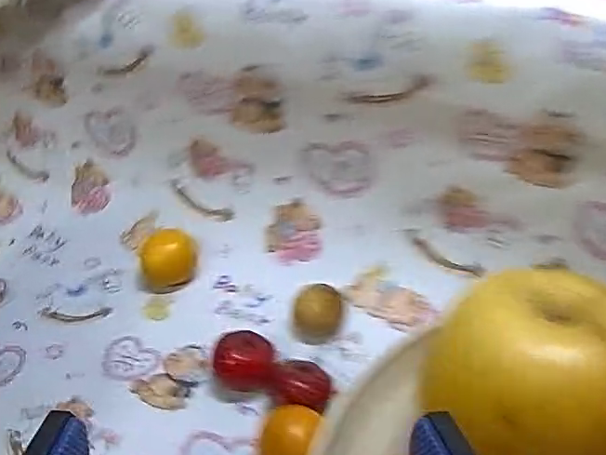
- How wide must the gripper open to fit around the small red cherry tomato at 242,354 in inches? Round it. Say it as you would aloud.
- One inch
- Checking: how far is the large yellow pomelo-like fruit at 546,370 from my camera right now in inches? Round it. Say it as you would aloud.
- Six inches
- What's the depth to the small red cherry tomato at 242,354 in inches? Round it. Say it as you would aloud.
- Nine inches
